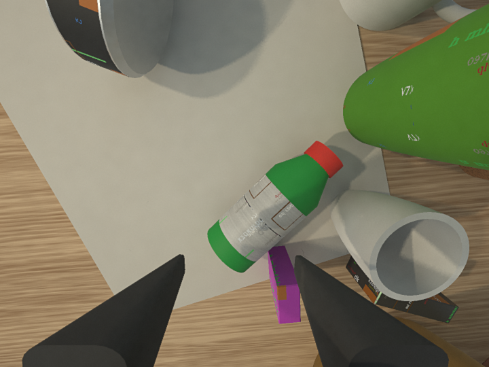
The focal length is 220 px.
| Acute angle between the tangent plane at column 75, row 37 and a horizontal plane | 54 degrees |
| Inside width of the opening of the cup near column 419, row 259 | 5.2 cm |
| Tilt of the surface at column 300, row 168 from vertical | 43 degrees |
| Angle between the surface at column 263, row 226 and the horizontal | 5 degrees |
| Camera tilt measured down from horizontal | 76 degrees |
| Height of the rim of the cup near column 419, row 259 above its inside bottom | 8.3 cm |
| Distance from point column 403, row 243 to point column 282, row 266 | 9.7 cm |
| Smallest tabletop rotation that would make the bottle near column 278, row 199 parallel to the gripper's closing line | 46 degrees |
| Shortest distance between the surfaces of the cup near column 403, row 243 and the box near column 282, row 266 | 4.4 cm |
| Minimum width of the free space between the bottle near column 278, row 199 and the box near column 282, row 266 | 1.2 cm |
